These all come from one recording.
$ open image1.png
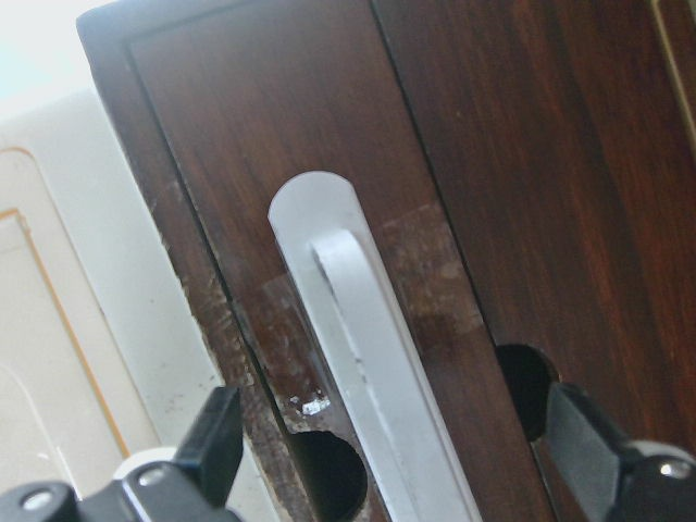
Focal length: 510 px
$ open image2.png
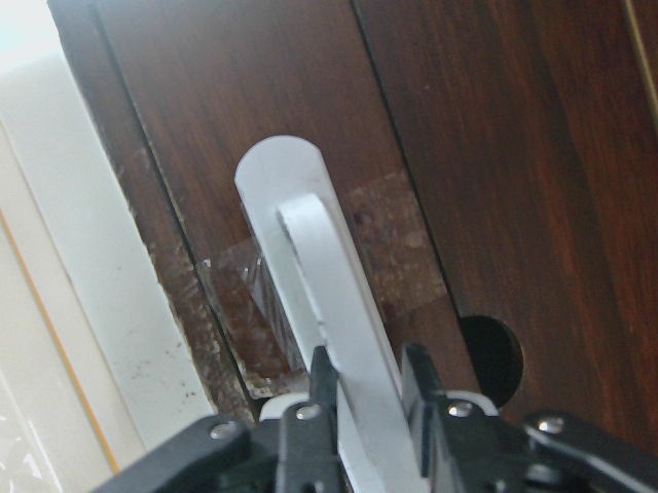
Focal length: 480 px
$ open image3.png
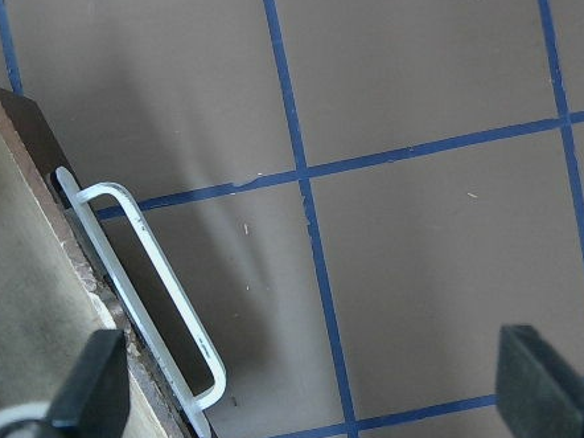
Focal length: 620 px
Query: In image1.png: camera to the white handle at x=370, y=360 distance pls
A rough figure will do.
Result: Depth: 14 centimetres.
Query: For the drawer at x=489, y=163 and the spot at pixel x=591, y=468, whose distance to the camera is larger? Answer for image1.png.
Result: Farther: the drawer at x=489, y=163
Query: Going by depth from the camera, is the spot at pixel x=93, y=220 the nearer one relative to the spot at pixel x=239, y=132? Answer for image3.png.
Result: Yes
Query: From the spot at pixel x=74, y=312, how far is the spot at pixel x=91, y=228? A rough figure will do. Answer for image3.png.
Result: They're about 10 centimetres apart.
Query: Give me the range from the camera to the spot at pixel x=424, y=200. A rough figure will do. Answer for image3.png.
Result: 56 centimetres from the camera.
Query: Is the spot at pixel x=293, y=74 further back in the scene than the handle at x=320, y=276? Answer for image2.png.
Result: Yes
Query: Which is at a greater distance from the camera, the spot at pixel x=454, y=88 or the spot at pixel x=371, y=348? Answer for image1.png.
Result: I think the spot at pixel x=454, y=88.
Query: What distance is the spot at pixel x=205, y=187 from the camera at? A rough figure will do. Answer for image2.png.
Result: About 16 centimetres.
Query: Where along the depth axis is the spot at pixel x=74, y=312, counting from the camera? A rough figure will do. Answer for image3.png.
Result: It's 47 centimetres away.
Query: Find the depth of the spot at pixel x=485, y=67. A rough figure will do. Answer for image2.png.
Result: It's 17 centimetres away.
